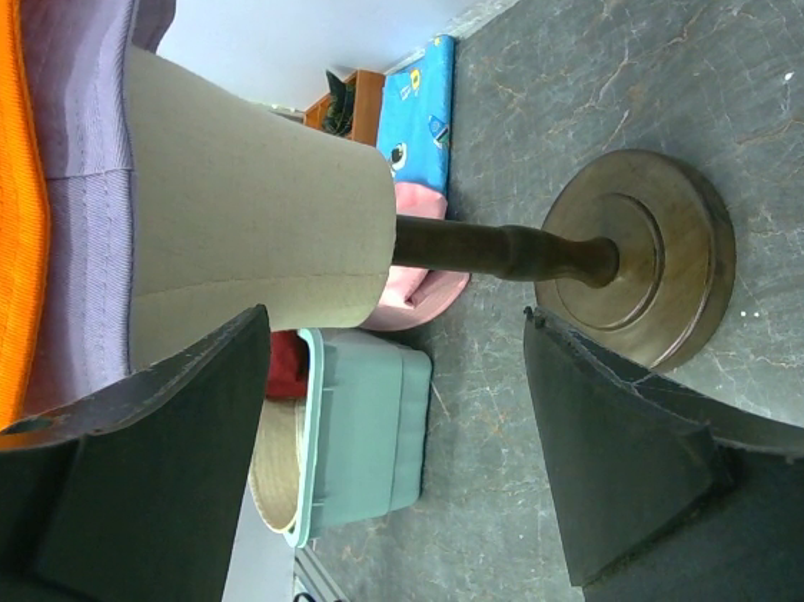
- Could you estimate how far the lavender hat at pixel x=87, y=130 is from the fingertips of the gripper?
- approx 9.2 centimetres
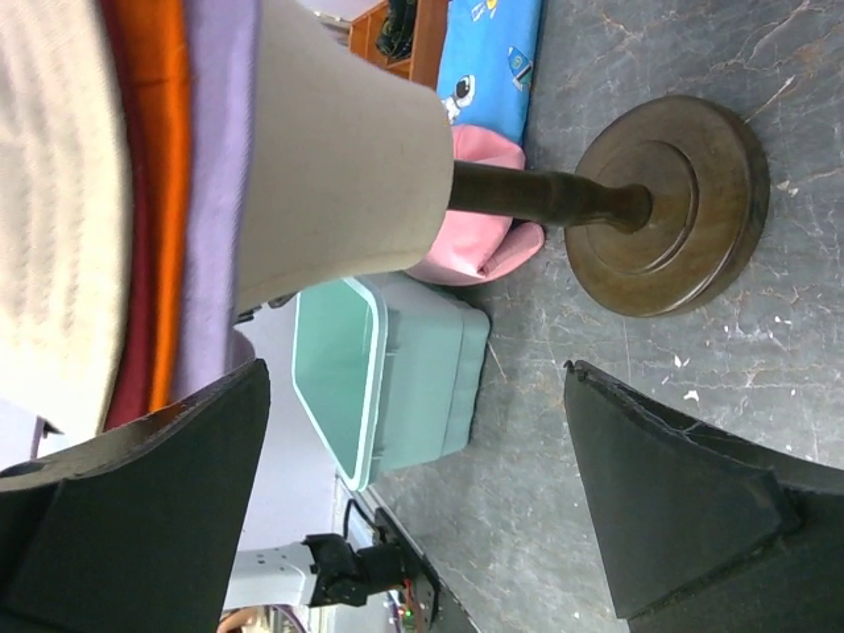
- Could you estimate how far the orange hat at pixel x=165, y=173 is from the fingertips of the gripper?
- approx 8.6 centimetres
